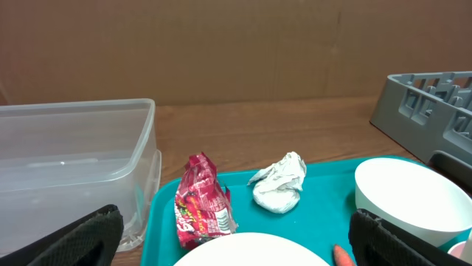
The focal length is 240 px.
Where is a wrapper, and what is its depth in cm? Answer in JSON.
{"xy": [203, 203], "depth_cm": 29.0}
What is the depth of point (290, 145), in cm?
44.7
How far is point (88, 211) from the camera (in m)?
0.23
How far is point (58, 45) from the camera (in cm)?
51.4
